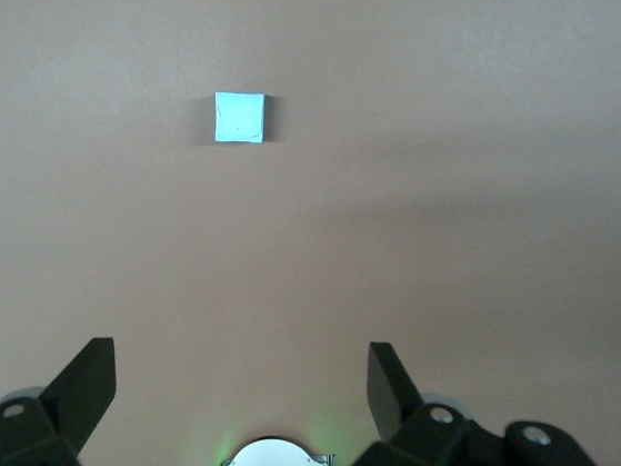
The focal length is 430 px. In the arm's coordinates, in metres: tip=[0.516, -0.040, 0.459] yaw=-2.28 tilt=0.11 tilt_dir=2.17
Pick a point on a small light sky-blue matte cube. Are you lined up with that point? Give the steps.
Small light sky-blue matte cube: at (239, 110)
Where the gripper would land: (270, 186)
Offset right in the image ≈ -0.036 m
Offset up in the image ≈ 0.105 m
Image right, in the arm's axes = (cos(yaw), sin(yaw)) = (cos(-2.28), sin(-2.28)) = (-0.651, -0.759)
Image up, in the arm's axes = (-sin(yaw), cos(yaw)) = (0.759, -0.651)
Move = offset right × image right + offset up × image up = -0.036 × (-0.651, -0.759) + 0.105 × (0.759, -0.651) = (0.103, -0.041) m
Goal = tip + move = (0.516, -0.040) + (0.103, -0.041) = (0.619, -0.081) m
Distance to move = √(0.103² + (-0.041)²) = 0.111 m
Lined up (within 0.02 m)? 0.111 ≥ 0.02, so no
